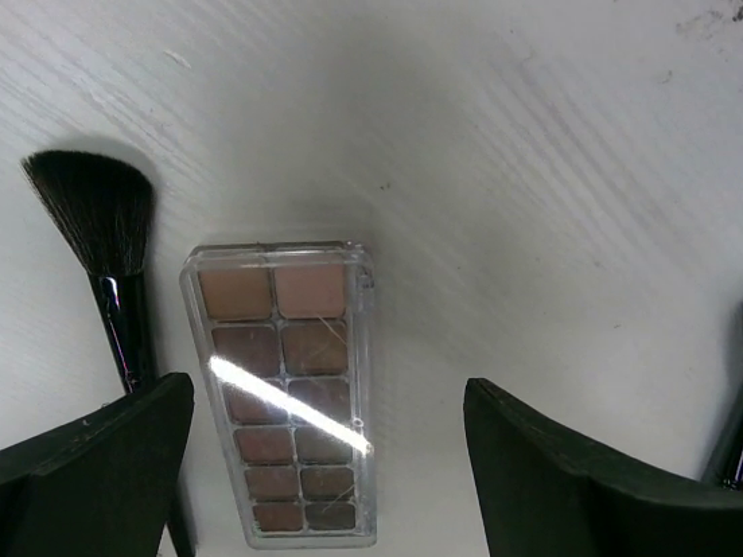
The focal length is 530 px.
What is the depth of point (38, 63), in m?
0.118
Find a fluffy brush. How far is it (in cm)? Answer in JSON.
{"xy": [100, 202], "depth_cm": 12.7}
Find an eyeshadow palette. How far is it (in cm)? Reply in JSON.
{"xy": [279, 311], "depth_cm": 15.4}
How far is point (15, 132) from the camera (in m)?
0.127
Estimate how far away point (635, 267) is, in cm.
14.7
